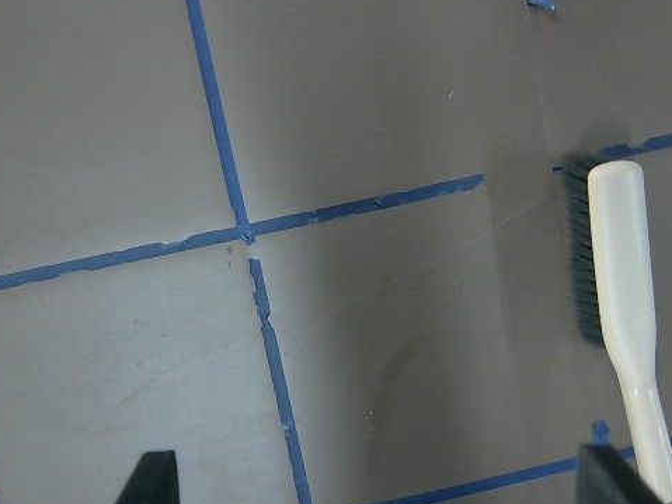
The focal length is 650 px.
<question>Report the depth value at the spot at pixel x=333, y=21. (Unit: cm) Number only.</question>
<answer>47.0</answer>
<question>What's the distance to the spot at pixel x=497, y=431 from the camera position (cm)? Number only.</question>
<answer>52.3</answer>
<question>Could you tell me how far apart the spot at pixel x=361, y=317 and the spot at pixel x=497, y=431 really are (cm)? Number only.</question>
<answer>14.3</answer>
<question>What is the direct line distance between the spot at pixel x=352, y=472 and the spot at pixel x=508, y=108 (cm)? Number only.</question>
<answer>30.6</answer>
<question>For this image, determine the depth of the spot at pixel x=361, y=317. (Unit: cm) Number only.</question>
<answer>50.4</answer>
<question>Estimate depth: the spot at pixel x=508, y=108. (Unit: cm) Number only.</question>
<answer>48.7</answer>
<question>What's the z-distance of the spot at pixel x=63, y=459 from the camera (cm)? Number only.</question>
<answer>50.6</answer>
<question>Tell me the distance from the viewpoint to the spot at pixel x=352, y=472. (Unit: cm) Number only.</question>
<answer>52.1</answer>
